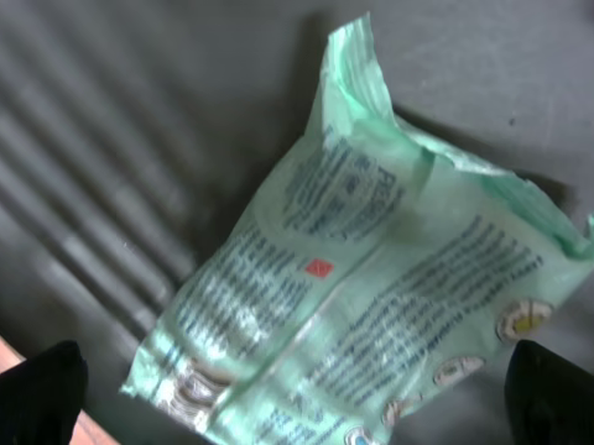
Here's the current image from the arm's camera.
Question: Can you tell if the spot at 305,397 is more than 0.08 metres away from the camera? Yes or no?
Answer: yes

